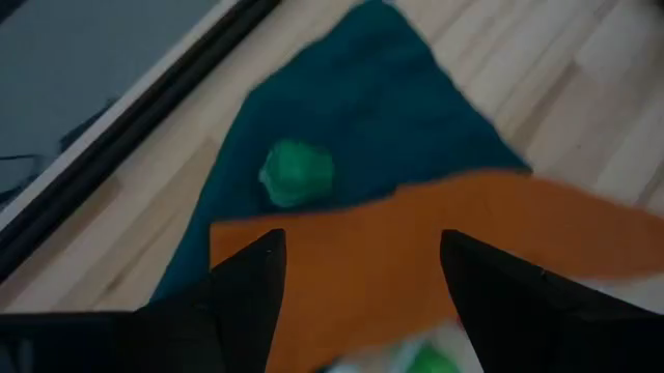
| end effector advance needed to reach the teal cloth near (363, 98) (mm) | 210 |
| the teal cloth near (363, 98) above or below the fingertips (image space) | above |
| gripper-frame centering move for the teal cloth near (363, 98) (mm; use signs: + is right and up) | [15, 30] |
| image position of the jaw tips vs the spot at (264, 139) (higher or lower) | lower |
